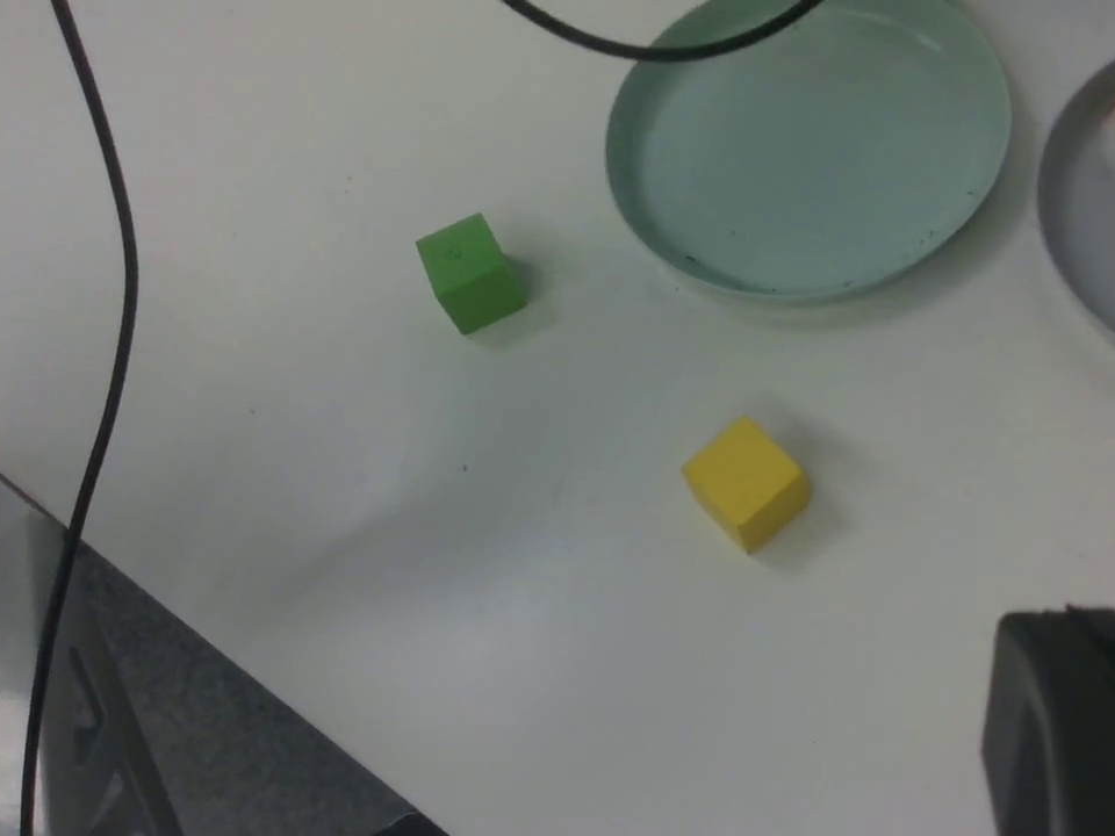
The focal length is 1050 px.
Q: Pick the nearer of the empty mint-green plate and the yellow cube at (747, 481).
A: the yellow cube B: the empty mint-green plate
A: A
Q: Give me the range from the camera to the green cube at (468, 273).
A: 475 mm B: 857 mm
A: A
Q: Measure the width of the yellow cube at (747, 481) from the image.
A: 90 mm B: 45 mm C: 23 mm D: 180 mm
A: B
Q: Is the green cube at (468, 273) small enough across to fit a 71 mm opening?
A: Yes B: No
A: A
